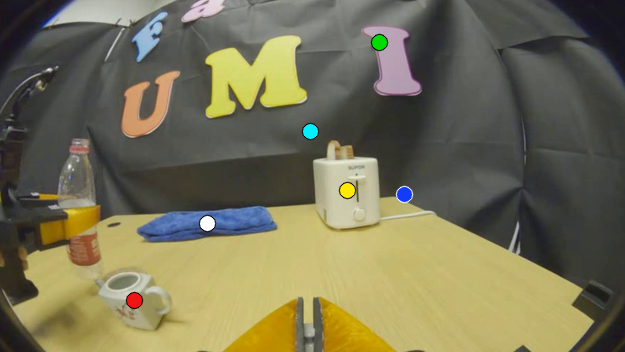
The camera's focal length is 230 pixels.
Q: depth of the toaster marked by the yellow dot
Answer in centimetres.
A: 46 cm
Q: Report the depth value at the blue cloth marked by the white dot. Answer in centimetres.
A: 49 cm
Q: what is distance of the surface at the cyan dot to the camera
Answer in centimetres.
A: 68 cm
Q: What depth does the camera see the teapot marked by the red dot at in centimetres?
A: 13 cm
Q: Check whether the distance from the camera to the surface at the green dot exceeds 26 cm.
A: yes
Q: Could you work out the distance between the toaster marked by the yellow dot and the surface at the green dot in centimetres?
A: 57 cm
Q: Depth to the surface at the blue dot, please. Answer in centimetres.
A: 69 cm
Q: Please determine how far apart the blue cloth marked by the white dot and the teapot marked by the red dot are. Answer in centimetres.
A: 36 cm
